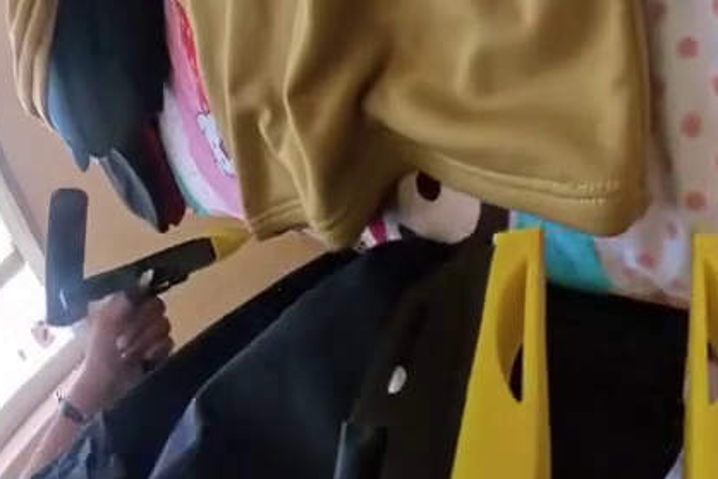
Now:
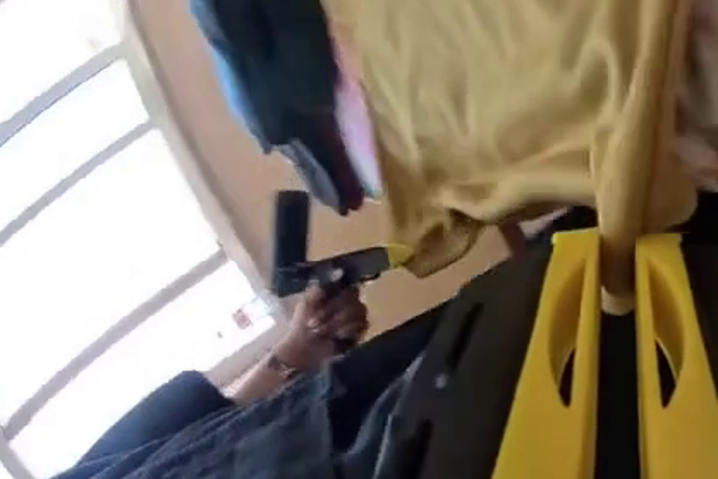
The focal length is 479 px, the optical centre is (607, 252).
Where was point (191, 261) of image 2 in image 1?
out of view
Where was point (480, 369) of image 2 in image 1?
on the gripper
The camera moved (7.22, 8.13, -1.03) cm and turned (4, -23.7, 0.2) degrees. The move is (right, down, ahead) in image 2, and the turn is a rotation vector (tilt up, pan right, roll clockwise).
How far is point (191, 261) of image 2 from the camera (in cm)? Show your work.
In image 1: out of view, so can't triangulate
Depth: about 124.3 cm
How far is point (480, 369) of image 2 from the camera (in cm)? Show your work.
In image 1: it moves with the camera, so can't triangulate
Depth: about 8.2 cm
